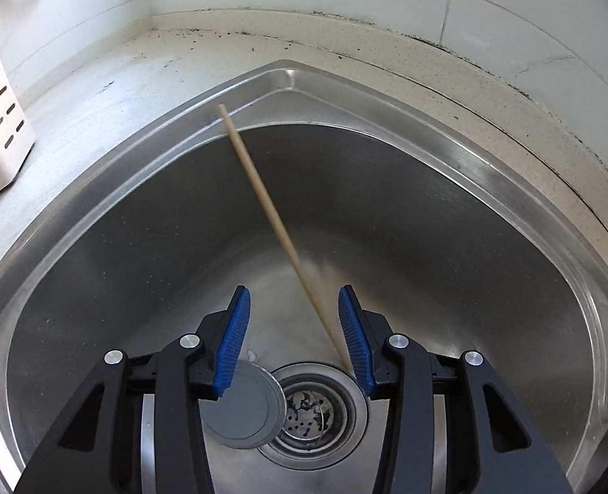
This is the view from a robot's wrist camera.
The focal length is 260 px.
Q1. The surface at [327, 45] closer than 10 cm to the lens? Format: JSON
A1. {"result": false}

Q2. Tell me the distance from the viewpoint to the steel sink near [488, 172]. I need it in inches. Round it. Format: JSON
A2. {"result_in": 5}

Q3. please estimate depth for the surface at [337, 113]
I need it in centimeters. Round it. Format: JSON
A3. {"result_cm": 14}

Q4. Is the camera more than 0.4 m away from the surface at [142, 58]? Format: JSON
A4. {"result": false}

